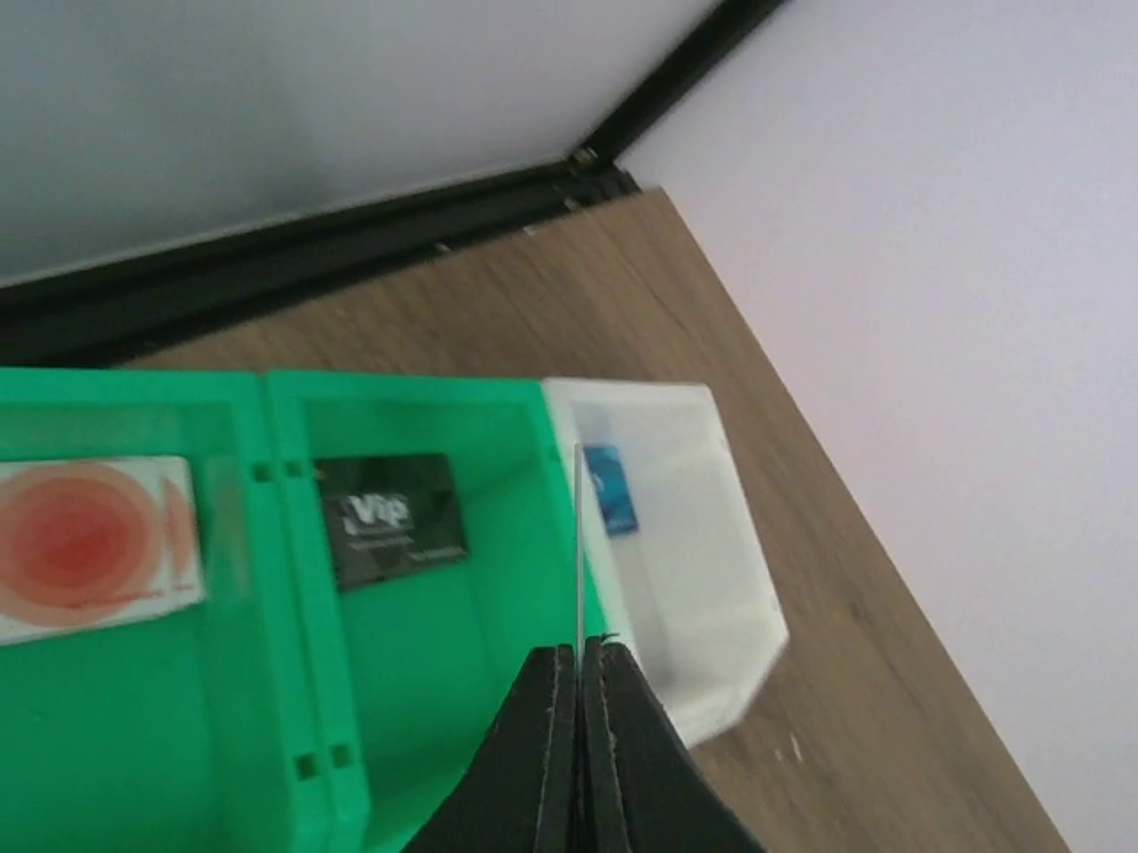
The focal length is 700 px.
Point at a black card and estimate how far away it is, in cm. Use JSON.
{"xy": [395, 516], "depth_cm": 31.5}
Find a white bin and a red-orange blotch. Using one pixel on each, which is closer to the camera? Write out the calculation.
White bin: pixel (712, 589), depth: about 38.4 cm
Red-orange blotch: pixel (80, 542), depth: about 22.6 cm
Depths: 22.6 < 38.4
Closer to the camera: red-orange blotch
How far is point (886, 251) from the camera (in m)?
0.522
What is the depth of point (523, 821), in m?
0.054
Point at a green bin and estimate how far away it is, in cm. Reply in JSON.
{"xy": [447, 749], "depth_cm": 30.3}
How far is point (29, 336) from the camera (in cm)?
29.8
